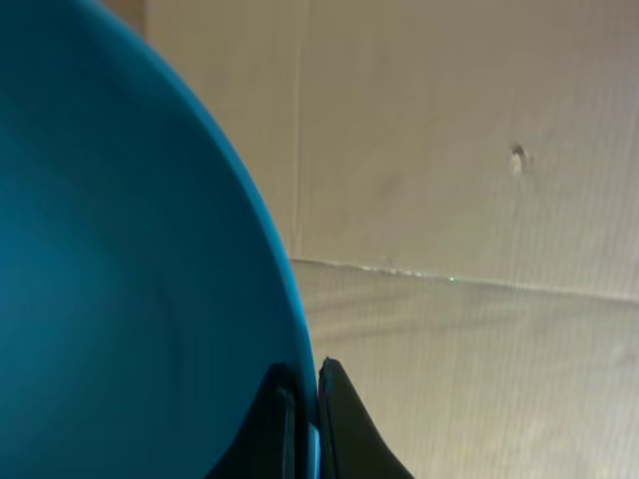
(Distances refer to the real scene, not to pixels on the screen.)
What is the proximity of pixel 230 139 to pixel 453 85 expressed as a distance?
212 mm

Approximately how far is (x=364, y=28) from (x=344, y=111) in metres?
0.071

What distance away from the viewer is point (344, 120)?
39.2 centimetres

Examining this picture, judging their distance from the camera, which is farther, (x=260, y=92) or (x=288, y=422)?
(x=260, y=92)

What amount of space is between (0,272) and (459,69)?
0.346m

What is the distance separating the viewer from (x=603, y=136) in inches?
13.28

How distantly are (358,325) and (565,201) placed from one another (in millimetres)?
209

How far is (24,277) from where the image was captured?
14.5 cm

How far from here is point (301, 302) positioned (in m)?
0.431

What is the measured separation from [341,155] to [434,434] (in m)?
0.282

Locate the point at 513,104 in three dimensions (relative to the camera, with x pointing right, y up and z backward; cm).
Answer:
(15.7, 11.0, -35.1)

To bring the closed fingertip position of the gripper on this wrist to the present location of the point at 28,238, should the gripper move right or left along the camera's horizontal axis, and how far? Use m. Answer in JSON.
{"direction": "left", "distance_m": 0.096}

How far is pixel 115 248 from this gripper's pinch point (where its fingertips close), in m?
0.087

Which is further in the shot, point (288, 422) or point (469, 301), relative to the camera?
point (469, 301)

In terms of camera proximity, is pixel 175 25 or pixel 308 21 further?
pixel 175 25

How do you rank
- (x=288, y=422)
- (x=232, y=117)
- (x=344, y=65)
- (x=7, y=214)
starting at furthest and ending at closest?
1. (x=232, y=117)
2. (x=344, y=65)
3. (x=7, y=214)
4. (x=288, y=422)

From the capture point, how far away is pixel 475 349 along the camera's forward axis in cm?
39.1

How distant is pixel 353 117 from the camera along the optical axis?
38.9cm

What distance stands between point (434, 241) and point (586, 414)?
0.643 feet

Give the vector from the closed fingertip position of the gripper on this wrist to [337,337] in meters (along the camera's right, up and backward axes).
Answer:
(0.020, -0.063, -0.335)

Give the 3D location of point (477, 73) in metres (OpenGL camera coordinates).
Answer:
(0.129, 0.136, -0.355)

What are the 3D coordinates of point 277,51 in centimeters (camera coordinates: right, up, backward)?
(-3.9, 17.6, -40.0)

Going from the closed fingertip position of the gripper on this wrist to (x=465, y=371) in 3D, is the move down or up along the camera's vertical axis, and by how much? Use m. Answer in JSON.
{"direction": "down", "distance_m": 0.087}

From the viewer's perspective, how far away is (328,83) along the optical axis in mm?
391

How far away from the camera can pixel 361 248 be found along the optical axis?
1.335 ft

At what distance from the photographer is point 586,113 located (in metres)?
0.338

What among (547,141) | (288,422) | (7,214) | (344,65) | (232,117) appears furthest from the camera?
(232,117)
